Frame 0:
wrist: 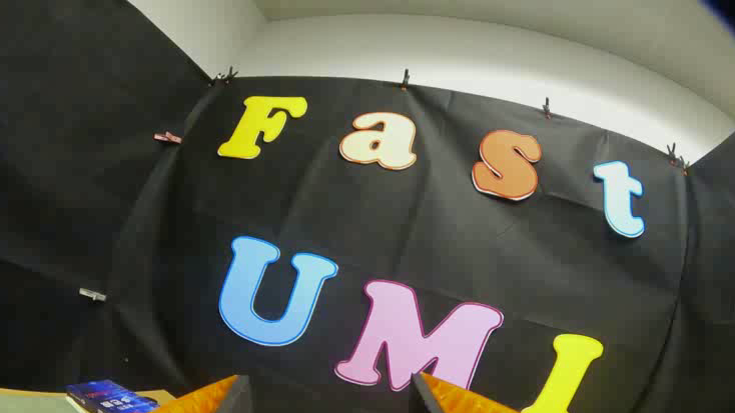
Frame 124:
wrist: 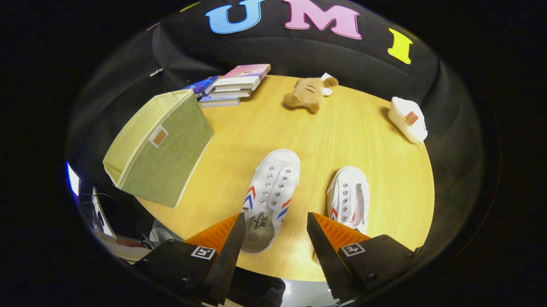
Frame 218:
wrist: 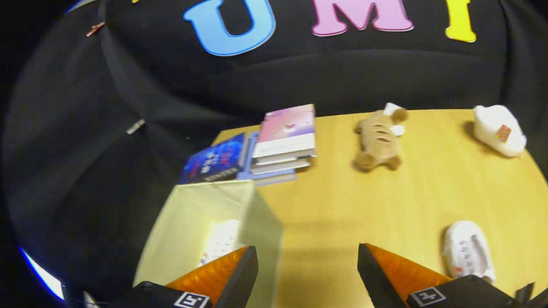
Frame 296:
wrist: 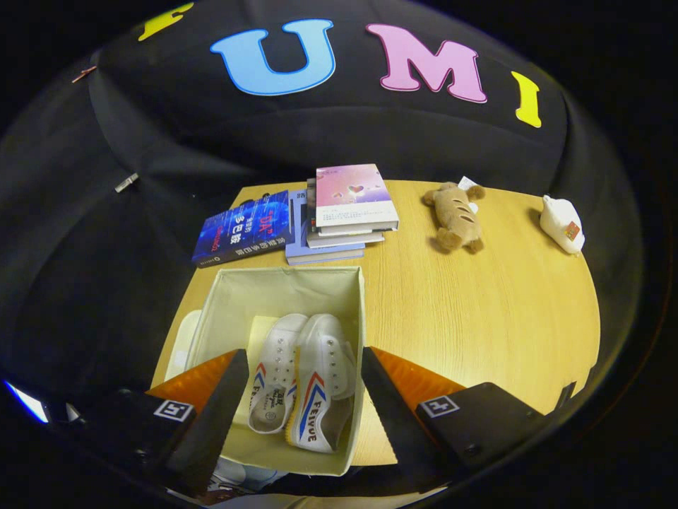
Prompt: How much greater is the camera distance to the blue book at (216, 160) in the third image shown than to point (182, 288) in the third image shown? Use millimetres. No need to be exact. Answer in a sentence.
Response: Taking point (182, 288) in the third image shown as the reference, the blue book at (216, 160) in the third image shown is farther away by 549 mm.

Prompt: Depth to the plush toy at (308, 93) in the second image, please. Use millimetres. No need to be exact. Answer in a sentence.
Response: The photo places the plush toy at (308, 93) in the second image at a depth of 399 mm.

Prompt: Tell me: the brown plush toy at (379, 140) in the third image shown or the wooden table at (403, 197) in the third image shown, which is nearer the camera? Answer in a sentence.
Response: From the camera's viewpoint, the closer of the brown plush toy at (379, 140) in the third image shown and the wooden table at (403, 197) in the third image shown is the wooden table.

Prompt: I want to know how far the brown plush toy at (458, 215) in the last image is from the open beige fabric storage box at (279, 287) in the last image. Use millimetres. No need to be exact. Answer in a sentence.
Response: A straight line from the brown plush toy at (458, 215) in the last image to the open beige fabric storage box at (279, 287) in the last image would be 412 mm long.

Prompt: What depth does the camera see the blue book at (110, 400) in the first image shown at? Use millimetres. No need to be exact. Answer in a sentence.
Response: The distance between the lens and the blue book at (110, 400) in the first image shown is 450 mm.

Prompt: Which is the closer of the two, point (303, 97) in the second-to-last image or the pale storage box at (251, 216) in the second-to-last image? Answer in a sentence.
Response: In the comparison between point (303, 97) in the second-to-last image and the pale storage box at (251, 216) in the second-to-last image, the closer to the camera is the pale storage box at (251, 216) in the second-to-last image.

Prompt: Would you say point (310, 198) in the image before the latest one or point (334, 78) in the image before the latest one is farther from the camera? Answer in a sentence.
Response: Of point (310, 198) in the image before the latest one and point (334, 78) in the image before the latest one, the more distant from the viewpoint is point (334, 78) in the image before the latest one.

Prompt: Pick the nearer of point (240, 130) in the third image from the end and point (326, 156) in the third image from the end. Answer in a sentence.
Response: Of point (240, 130) in the third image from the end and point (326, 156) in the third image from the end, nearest the camera position is point (326, 156) in the third image from the end.

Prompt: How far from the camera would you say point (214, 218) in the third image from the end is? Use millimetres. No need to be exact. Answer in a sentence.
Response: The distance from the camera to point (214, 218) in the third image from the end is 256 mm.

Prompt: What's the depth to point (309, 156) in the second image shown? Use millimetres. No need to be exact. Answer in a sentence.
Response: The camera sees point (309, 156) in the second image shown at a depth of 334 mm.

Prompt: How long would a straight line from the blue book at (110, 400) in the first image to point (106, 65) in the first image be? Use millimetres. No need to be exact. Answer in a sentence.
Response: The actual distance between the blue book at (110, 400) in the first image and point (106, 65) in the first image is close to 1205 mm.

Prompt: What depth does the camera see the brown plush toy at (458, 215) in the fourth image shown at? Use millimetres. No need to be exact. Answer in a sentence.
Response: The z-distance from the camera to the brown plush toy at (458, 215) in the fourth image shown is 465 mm.

